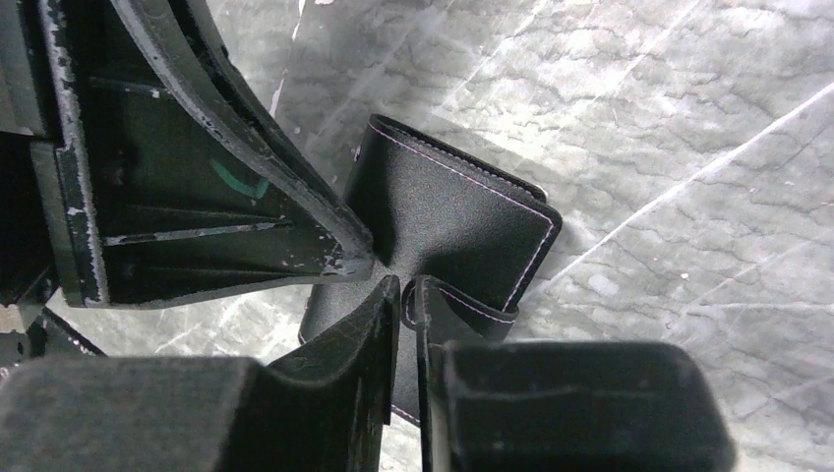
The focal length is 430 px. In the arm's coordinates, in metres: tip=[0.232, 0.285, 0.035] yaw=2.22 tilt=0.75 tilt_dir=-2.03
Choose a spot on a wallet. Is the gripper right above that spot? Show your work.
Wallet: pixel (461, 221)
Where the gripper would land: (437, 265)
Error right in the picture ~ 0.015 m
Error up in the picture ~ 0.023 m
Picture right, in the arm's axes = (cos(yaw), sin(yaw)) = (cos(2.22), sin(2.22)) = (-0.605, 0.797)
Picture up, in the arm's axes = (-sin(yaw), cos(yaw)) = (-0.797, -0.605)
Move = error right * picture right + error up * picture up = 0.015 * (-0.605, 0.797) + 0.023 * (-0.797, -0.605) = (-0.027, -0.002) m
Goal = tip + move = (0.232, 0.285) + (-0.027, -0.002) = (0.205, 0.283) m
Distance to move = sqrt((-0.027)**2 + (-0.002)**2) = 0.027 m
Lined up (within 0.02 m)? 0.027 >= 0.02, so no
